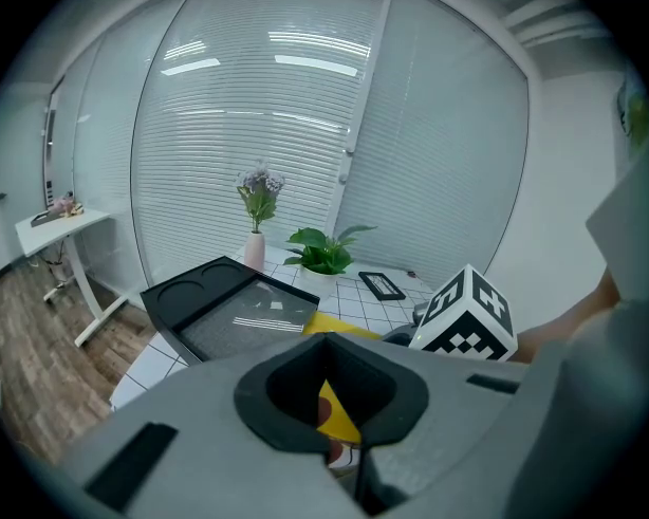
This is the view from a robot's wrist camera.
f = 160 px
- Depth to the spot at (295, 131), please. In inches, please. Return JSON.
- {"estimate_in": 19.4}
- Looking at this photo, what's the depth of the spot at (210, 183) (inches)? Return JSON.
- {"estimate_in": 21.5}
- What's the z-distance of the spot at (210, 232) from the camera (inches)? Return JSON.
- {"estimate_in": 24.9}
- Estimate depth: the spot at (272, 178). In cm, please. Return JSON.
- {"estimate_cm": 34.8}
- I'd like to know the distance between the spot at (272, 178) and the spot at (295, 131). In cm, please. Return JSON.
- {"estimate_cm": 31.7}
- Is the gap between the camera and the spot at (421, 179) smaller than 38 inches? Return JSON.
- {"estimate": true}
